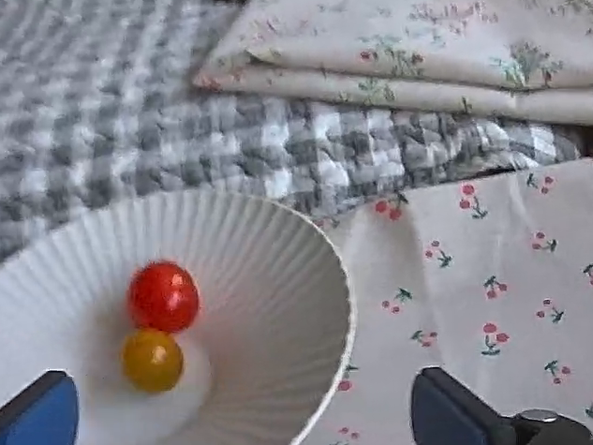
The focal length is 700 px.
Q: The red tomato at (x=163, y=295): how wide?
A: 1.4in
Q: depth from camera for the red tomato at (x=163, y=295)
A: 13.2in
